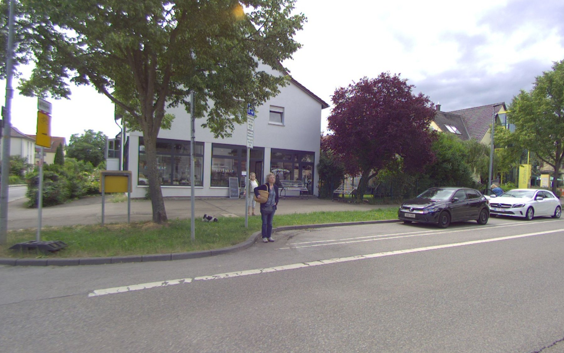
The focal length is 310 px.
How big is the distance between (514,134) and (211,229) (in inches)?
946

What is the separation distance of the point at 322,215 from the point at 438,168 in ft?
45.4

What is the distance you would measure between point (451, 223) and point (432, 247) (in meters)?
5.51

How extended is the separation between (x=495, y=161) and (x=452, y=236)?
1977 centimetres

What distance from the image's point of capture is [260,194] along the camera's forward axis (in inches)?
301

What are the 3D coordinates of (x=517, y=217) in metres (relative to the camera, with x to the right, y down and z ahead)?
(10.86, 1.79, 14.20)

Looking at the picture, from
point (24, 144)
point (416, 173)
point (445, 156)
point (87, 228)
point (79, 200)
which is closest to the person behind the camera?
point (87, 228)

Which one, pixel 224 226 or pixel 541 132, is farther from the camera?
pixel 541 132

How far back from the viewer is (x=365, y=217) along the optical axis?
39.8ft

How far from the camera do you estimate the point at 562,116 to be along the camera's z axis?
22522 millimetres

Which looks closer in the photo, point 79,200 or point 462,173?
point 79,200

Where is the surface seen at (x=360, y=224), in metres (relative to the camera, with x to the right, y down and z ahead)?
(2.74, 1.61, 10.74)

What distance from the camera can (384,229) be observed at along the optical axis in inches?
390

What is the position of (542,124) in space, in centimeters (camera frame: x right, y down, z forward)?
(1887, -360, 2244)

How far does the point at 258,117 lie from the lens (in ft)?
63.3

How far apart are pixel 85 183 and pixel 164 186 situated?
5658 millimetres

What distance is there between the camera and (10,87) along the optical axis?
20.8 ft

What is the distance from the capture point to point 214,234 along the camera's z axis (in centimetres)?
776

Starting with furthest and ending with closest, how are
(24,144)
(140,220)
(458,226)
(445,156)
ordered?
(24,144)
(445,156)
(458,226)
(140,220)

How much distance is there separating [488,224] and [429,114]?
10.4 meters

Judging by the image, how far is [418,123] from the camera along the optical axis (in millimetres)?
20142

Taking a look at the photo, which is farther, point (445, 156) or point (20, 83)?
point (445, 156)

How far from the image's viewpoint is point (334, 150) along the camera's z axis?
23215 millimetres
